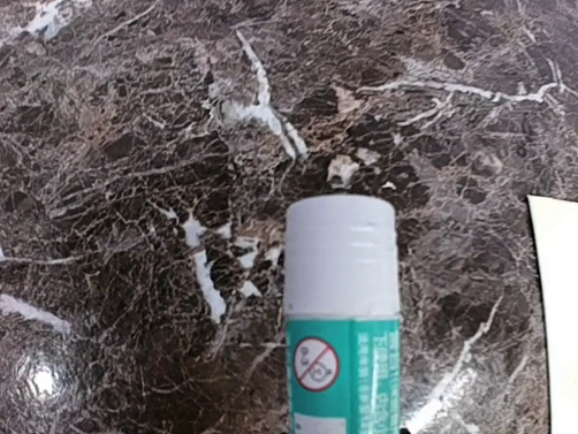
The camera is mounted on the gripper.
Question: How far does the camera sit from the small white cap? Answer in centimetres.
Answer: 7.3

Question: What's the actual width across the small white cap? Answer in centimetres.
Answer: 2.2

